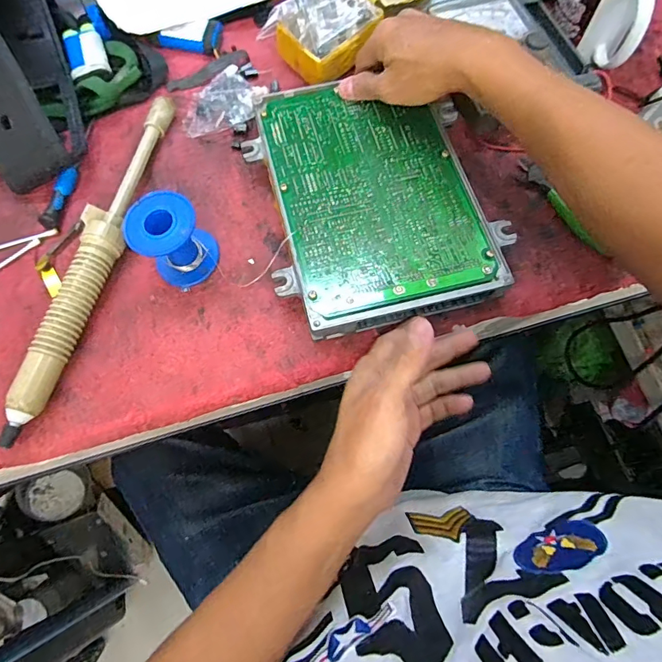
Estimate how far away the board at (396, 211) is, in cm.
40.1
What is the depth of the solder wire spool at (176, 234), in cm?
36.5
